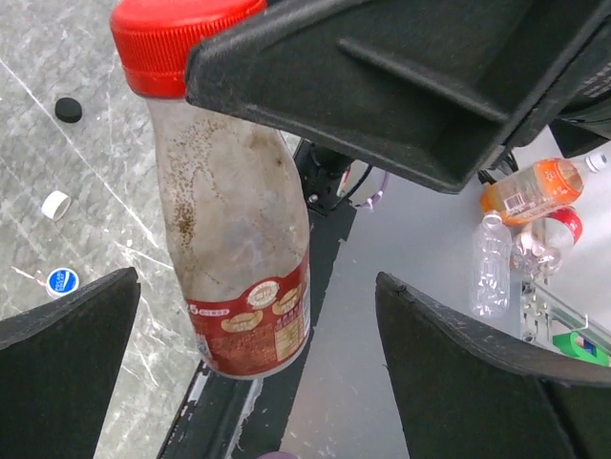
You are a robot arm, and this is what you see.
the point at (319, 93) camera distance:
0.10 m
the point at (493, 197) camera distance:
0.82 m
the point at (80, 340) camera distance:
0.10 m
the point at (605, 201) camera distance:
1.18 m
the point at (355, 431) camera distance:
0.51 m
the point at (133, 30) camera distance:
0.09 m
